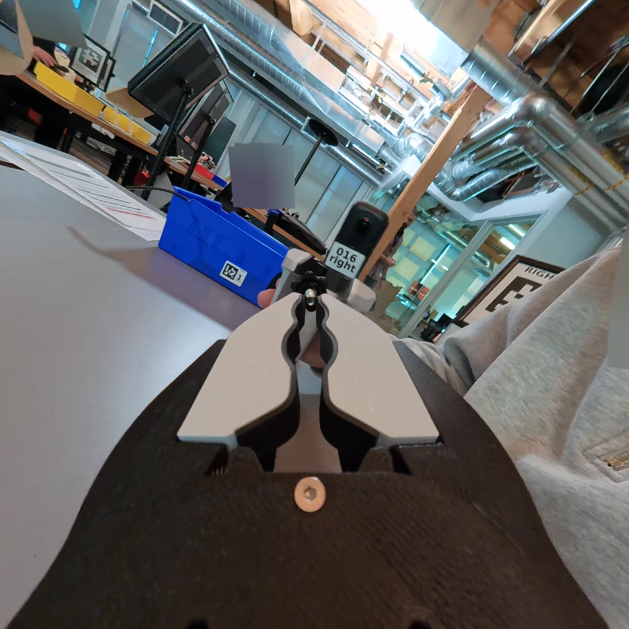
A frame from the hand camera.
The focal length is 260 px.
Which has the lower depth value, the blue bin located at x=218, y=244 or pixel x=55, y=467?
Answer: pixel x=55, y=467
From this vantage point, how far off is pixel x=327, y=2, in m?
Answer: about 3.55 m
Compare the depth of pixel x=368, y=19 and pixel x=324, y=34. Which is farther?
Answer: pixel x=324, y=34
